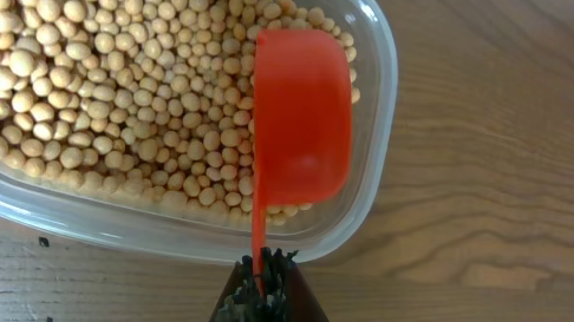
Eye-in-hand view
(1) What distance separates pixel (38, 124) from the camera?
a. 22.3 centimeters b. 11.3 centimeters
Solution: b
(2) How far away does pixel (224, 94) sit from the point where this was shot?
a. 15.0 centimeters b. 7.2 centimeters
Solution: a
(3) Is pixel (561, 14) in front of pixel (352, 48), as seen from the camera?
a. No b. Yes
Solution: a
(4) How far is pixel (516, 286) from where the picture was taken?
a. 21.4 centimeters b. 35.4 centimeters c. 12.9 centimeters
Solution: b
